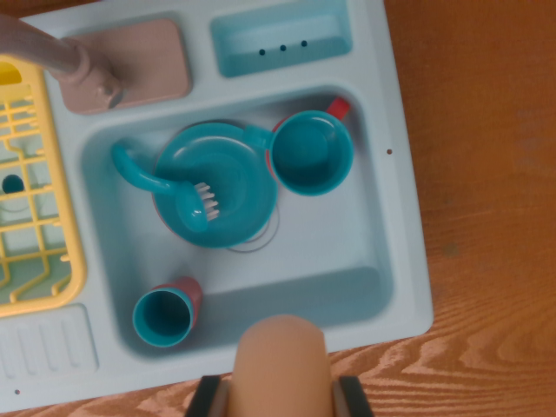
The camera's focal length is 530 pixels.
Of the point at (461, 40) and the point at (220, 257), the point at (220, 257) is higher.
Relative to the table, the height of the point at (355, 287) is 1.9 inches.
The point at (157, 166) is 1.9 inches above the table.
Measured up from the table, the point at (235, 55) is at 2.2 inches.
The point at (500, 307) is 0.0 inches above the table.
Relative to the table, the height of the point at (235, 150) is 1.8 inches.
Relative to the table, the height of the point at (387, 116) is 3.9 inches.
